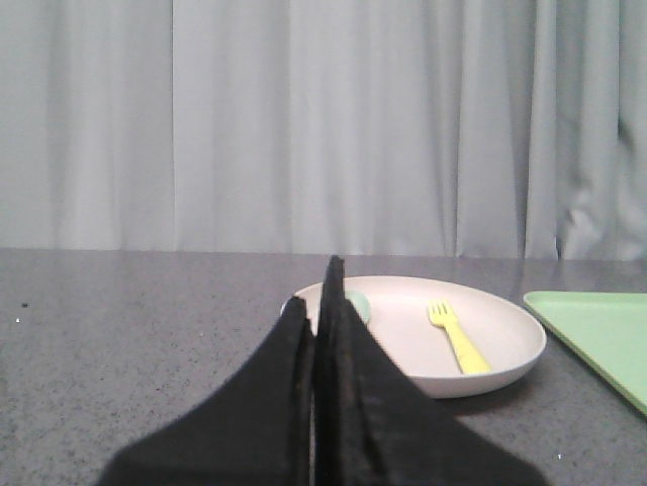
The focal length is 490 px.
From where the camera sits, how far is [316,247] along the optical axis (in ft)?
2.541

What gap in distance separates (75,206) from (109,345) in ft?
1.306

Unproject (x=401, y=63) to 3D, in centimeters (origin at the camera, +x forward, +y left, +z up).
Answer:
(72.6, -11.3, 22.9)

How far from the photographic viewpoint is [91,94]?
72.8 cm

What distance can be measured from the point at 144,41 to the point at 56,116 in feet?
0.568

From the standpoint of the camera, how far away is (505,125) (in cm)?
73.9

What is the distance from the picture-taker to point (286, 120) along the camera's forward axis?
2.422 ft

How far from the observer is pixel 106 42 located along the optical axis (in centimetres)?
71.5

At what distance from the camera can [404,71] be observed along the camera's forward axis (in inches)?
28.65

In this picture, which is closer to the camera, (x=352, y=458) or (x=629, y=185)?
(x=352, y=458)

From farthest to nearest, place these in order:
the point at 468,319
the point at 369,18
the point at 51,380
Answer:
the point at 369,18, the point at 468,319, the point at 51,380

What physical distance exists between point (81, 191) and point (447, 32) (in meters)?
0.593

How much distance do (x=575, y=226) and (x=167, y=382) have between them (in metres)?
0.660

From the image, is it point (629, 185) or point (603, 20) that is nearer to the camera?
point (603, 20)

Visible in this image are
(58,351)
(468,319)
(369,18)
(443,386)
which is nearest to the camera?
(443,386)

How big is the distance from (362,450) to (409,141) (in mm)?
707

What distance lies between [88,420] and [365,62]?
579 millimetres

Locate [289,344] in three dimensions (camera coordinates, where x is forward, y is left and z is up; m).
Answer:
(0.091, 0.006, -0.023)

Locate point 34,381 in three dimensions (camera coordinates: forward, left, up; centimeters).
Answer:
(37.3, 21.6, -12.0)

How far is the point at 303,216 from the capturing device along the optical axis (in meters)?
0.765

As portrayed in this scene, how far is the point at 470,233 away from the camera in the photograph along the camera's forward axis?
769 millimetres

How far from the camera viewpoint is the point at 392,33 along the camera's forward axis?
0.721 m
